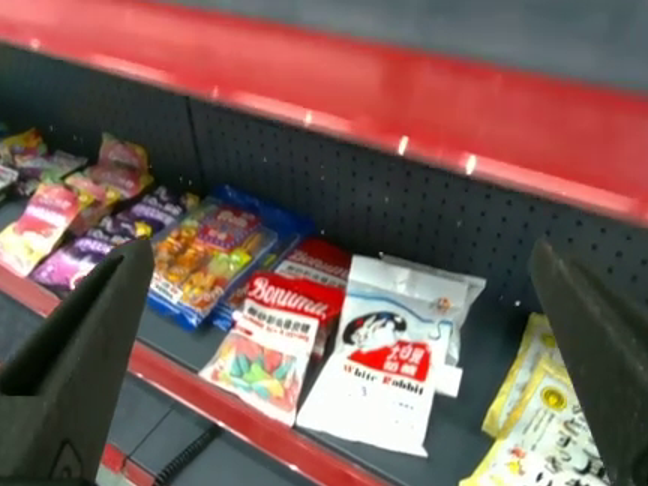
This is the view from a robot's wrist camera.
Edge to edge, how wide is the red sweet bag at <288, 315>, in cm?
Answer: 10.3 cm
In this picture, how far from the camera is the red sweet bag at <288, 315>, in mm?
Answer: 600 mm
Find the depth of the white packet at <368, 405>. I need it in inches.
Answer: 21.1 in
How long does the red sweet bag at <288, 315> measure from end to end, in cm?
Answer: 16.6 cm
